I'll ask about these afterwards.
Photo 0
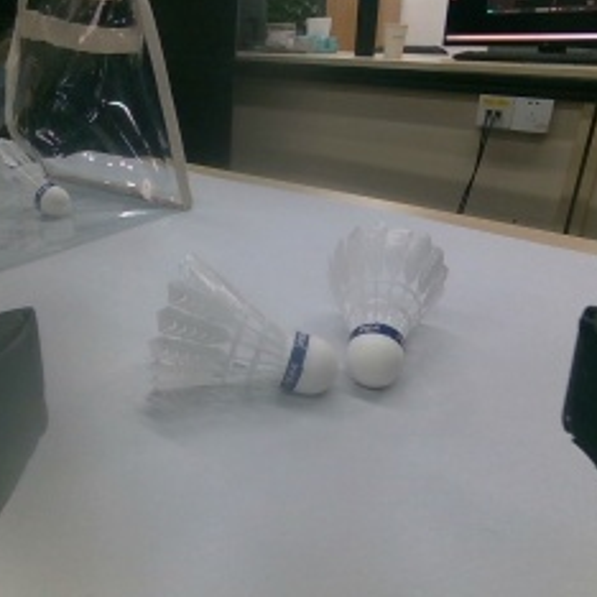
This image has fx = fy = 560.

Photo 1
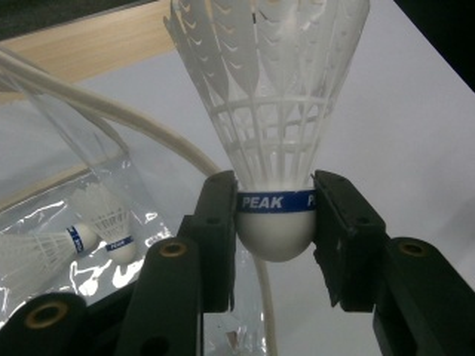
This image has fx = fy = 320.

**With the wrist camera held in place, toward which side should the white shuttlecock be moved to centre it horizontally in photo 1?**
Right.

